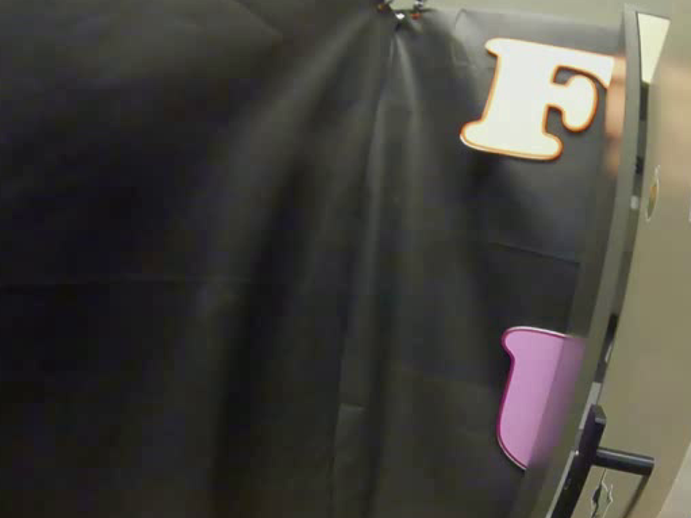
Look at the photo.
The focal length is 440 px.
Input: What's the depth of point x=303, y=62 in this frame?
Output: 58.7 cm
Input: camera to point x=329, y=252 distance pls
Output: 65.8 cm
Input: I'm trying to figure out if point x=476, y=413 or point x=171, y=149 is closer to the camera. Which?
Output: point x=171, y=149
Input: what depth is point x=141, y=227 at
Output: 38.7 cm
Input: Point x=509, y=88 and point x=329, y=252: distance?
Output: 47.3 cm
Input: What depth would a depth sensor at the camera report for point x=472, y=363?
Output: 67.6 cm
